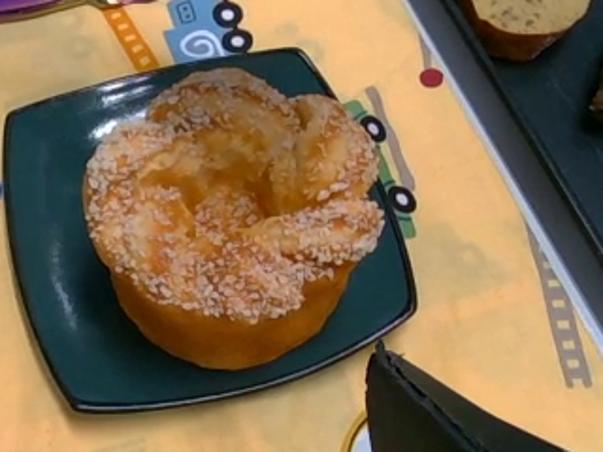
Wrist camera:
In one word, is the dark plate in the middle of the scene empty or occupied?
Occupied

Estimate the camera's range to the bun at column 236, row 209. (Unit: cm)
31.5 centimeters, roughly.

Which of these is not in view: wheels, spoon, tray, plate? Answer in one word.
Spoon

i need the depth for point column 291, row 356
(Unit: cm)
Around 33.7 centimeters.

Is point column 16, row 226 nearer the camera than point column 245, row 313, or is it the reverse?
I'd say point column 245, row 313.

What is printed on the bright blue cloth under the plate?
The cloth is yellow-orange, printed with cartoon vehicles.

